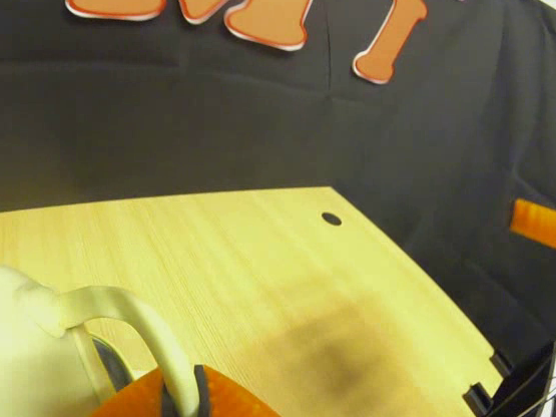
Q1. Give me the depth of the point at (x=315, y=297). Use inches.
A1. 22.8

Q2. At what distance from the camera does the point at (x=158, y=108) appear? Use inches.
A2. 18.6

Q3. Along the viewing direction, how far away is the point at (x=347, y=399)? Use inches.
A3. 15.9

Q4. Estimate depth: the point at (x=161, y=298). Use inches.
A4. 17.9

